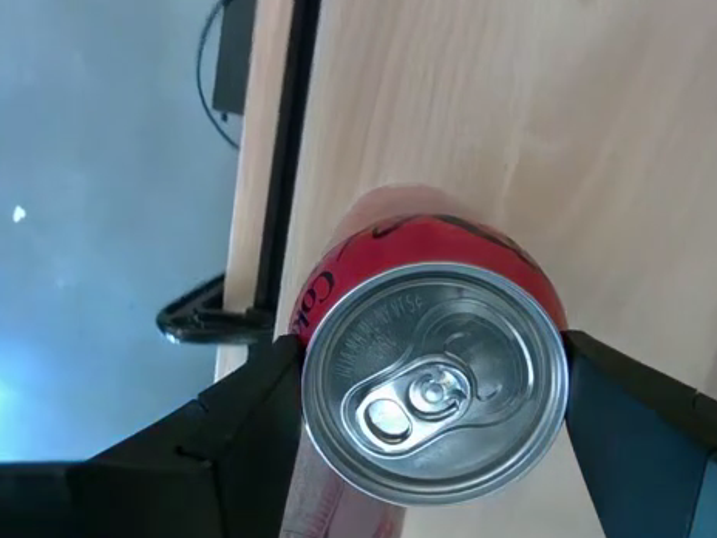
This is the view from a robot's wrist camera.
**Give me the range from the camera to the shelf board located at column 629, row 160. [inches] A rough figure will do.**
8

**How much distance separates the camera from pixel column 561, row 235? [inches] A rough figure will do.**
8

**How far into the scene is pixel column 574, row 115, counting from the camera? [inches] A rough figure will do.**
8

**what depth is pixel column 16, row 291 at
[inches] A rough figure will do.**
55

